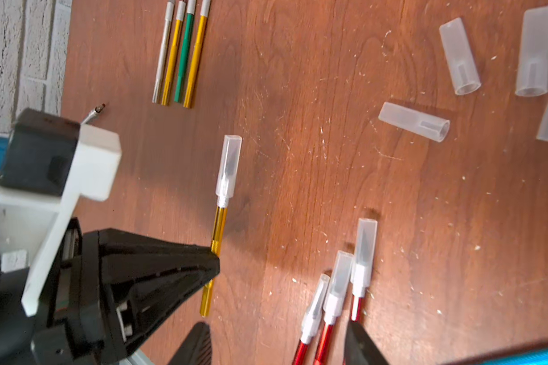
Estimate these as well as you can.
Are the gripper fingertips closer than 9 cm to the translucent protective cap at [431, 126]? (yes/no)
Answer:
No
